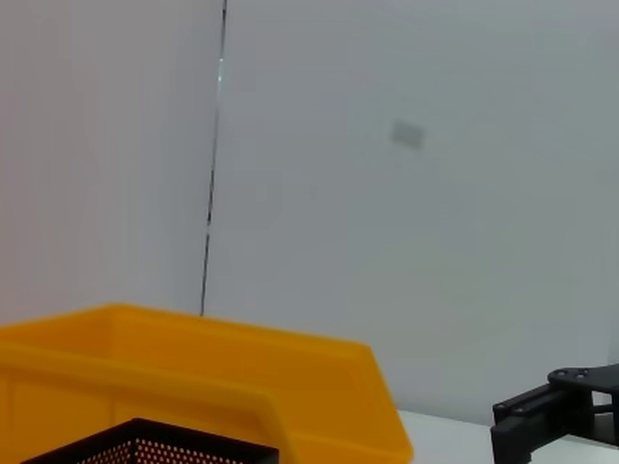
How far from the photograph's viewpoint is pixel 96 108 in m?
0.719

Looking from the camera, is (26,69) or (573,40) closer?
(26,69)

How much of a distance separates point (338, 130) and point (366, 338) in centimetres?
20.8

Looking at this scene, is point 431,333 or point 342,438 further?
point 431,333

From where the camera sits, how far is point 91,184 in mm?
723

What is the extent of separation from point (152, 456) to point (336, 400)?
0.562ft

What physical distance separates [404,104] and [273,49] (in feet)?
0.473

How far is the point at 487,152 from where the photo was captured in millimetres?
817

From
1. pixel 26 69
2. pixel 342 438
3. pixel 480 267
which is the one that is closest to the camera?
pixel 342 438

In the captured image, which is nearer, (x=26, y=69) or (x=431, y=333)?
(x=26, y=69)

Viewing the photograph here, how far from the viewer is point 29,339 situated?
1.658ft

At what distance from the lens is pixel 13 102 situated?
0.629 meters

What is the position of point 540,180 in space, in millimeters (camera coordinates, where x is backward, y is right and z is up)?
(-804, 213, 48)

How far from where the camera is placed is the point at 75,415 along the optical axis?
1.473 ft

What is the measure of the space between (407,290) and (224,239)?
0.651ft

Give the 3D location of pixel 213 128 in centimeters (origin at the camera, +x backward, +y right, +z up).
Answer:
(-89.7, -9.8, 10.5)

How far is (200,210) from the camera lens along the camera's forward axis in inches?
35.26

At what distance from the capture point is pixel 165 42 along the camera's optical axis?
80.0cm

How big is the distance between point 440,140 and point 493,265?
0.423 feet

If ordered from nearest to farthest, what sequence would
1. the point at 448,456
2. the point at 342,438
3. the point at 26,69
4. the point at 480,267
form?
1. the point at 342,438
2. the point at 26,69
3. the point at 448,456
4. the point at 480,267

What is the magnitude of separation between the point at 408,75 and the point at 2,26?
377 millimetres

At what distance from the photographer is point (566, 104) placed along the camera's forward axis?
0.793 metres

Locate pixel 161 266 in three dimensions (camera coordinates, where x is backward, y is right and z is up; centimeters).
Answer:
(-84.1, -14.1, -3.3)
